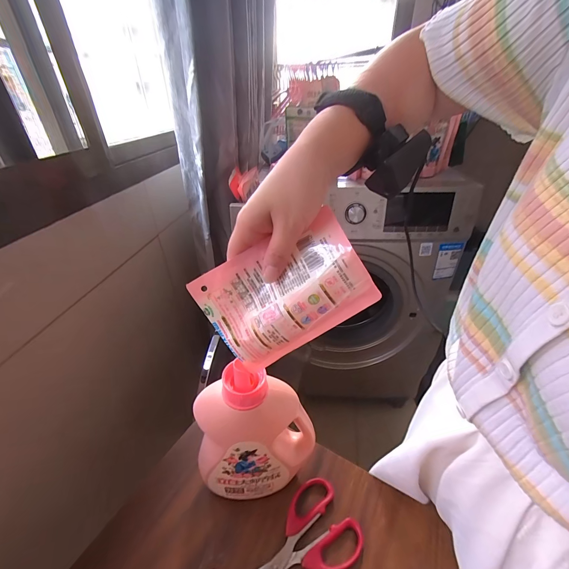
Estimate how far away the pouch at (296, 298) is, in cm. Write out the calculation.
Edges: (215, 329), (353, 248)
Real size ≈ 14.3 cm
Size in pixels = sqrt((353 - 215)^2 + (329 - 248)^2) = 160 px
Focal length ≈ 290 px
Distance = focal length * real size / size in pixels = 290 * 14.3 / 160 = 25.9 cm
